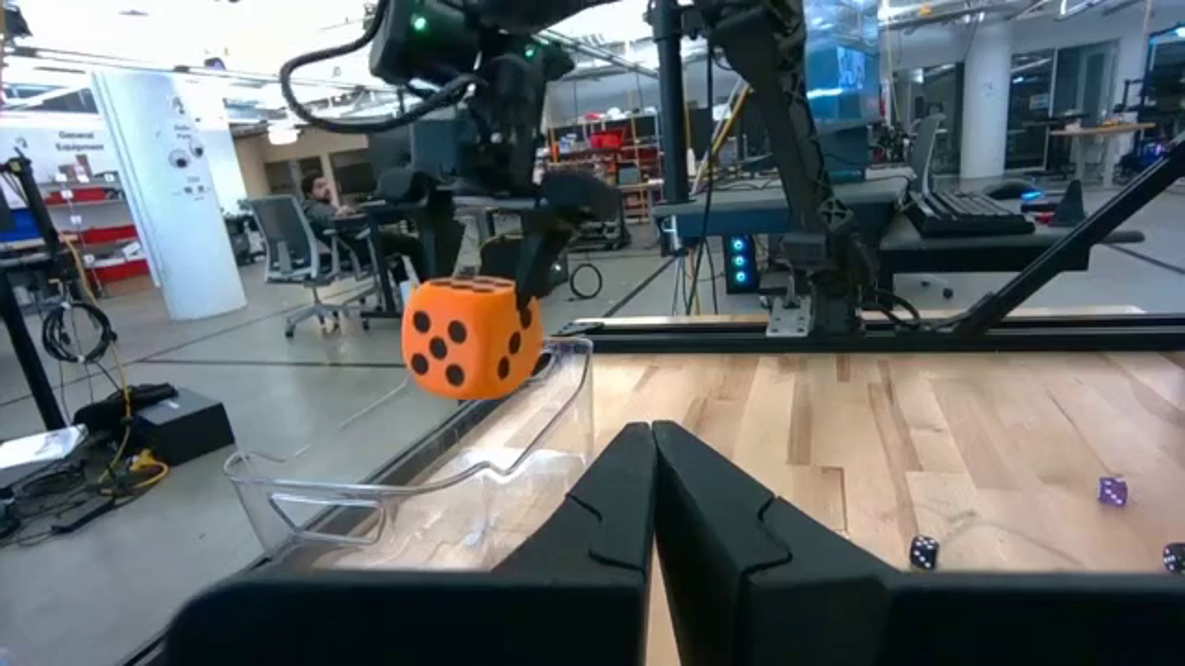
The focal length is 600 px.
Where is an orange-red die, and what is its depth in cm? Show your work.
Pixel: (471, 339)
Edge pixels: (402, 337), (541, 337)
Apparent span = 541 - 402 = 139 px
Actual span: about 10.4 cm
Depth = focal length * actual span / apparent span = 600 * 10.4 / 139 = 44.9 cm
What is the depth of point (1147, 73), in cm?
415.9
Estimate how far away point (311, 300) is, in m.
5.568
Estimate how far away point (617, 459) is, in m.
0.087
